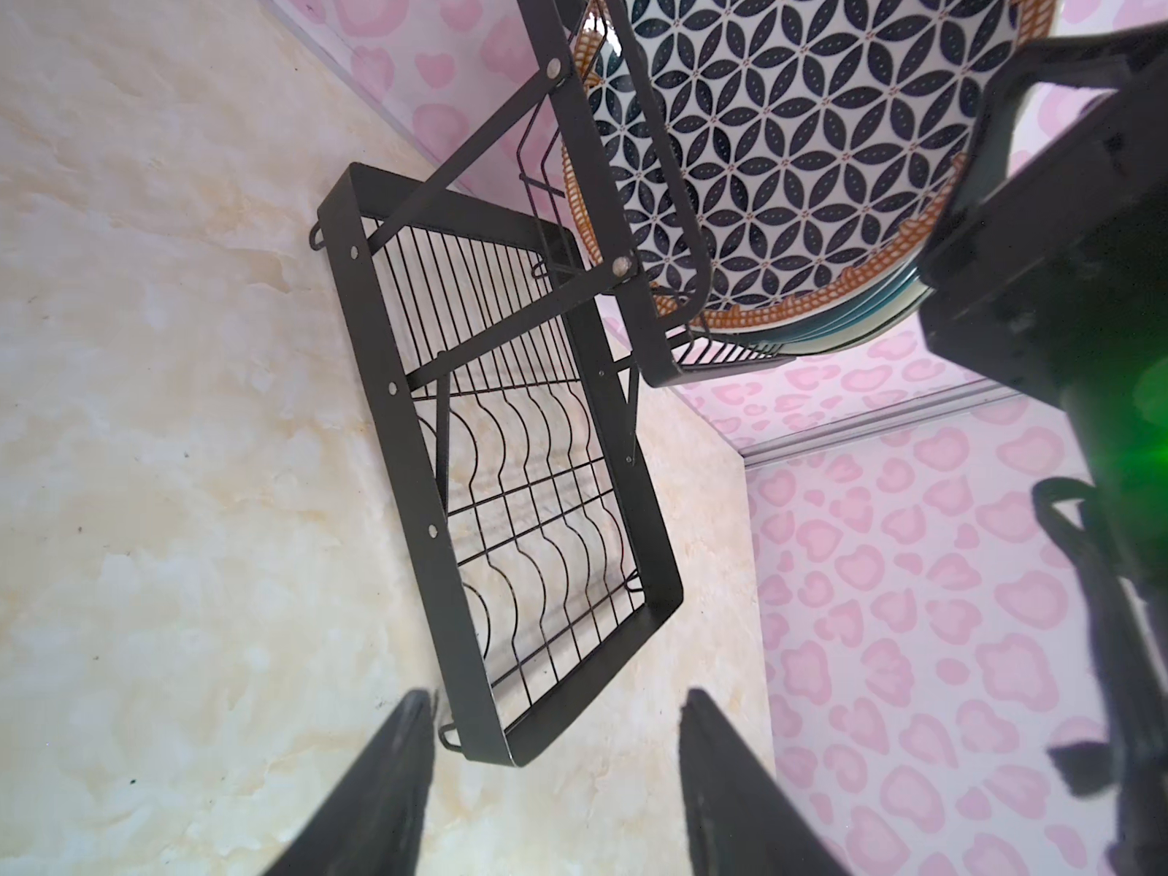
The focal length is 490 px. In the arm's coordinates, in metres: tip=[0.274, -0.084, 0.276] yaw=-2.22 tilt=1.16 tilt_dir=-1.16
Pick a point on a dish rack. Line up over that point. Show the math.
Dish rack: at (442, 378)
Going straight down, the gripper lands at: (175, 702)
Offset right in the picture ≈ 0.070 m
Offset up in the picture ≈ 0.175 m
Picture right, in the arm's axes = (cos(yaw), sin(yaw)) = (cos(-2.22), sin(-2.22)) = (-0.605, -0.797)
Picture up, in the arm's axes = (-sin(yaw), cos(yaw)) = (0.797, -0.605)
Move = offset right * picture right + offset up * picture up = 0.070 * (-0.605, -0.797) + 0.175 * (0.797, -0.605) = (0.097, -0.162) m
Target = tip + move = (0.274, -0.084) + (0.097, -0.162) = (0.371, -0.246) m
Distance to move = sqrt(0.097^2 + (-0.162)^2) = 0.189 m
Lined up before the move (within 0.02 m)? 0.189 >= 0.02, so no
